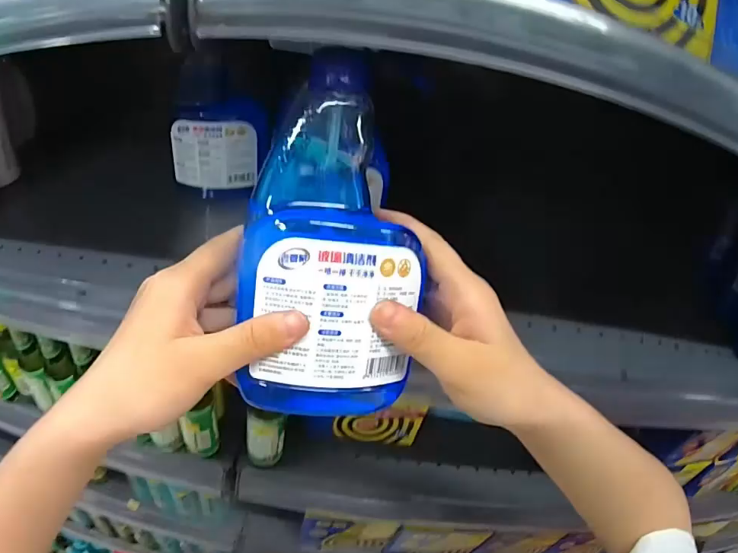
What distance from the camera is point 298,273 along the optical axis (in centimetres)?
21.3

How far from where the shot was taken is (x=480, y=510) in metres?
0.519

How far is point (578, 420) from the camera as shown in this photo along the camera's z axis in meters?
0.244

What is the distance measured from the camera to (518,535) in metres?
0.567

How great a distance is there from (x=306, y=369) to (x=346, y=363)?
0.020m

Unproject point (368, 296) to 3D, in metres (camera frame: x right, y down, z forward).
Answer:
(0.000, 0.009, 0.222)

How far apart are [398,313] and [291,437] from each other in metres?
0.348

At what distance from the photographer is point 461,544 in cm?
58.1

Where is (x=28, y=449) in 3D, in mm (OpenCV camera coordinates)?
(-162, 88, 173)

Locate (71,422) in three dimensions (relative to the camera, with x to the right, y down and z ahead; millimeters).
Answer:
(-134, 69, 176)

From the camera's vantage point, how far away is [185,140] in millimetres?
402

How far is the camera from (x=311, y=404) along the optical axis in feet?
0.771

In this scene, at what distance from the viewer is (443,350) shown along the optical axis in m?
0.221

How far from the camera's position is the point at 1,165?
40.4 centimetres
